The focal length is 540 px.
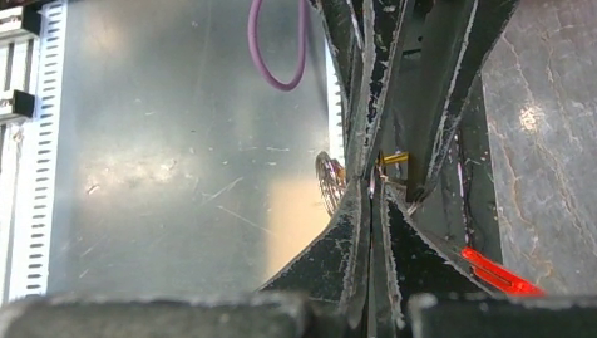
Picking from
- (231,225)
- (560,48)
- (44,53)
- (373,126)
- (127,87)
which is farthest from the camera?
(44,53)

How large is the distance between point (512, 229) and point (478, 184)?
0.173ft

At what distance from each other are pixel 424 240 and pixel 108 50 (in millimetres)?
646

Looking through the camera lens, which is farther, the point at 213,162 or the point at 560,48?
the point at 213,162

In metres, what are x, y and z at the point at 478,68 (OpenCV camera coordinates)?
(0.048, -0.027, 0.137)

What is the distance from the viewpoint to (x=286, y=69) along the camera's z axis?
583 millimetres

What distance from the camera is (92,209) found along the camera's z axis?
2.125 ft

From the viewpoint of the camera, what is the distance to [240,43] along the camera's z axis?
610 millimetres

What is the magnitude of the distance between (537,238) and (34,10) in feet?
2.154

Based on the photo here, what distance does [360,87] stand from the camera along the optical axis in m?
0.156

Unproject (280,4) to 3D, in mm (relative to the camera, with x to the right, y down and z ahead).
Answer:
(-19, -183, 597)

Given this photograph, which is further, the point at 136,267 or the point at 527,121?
the point at 136,267

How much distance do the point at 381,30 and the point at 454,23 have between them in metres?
0.024

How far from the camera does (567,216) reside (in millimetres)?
457

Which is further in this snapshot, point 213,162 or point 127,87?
point 127,87

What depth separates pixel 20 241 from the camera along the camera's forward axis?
67.8 centimetres

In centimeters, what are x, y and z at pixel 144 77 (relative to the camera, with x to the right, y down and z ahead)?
(-17.4, -10.7, 65.0)

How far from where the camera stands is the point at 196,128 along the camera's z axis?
2.013 ft

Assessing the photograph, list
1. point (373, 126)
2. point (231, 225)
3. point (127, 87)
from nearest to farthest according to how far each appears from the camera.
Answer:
1. point (373, 126)
2. point (231, 225)
3. point (127, 87)

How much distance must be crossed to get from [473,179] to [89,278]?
42.5cm

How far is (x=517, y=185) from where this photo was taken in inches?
18.79

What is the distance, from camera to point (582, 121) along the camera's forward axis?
0.462 m

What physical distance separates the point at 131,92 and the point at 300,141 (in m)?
0.222
